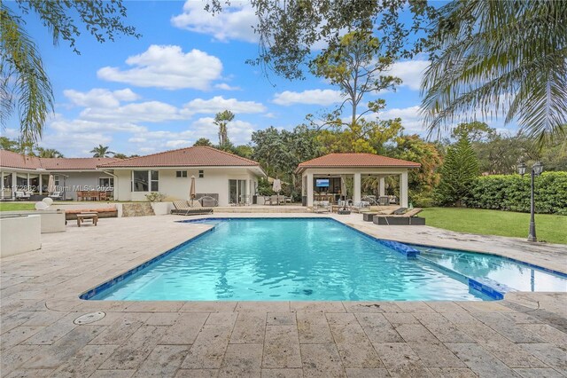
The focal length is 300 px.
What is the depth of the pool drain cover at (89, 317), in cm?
363.4
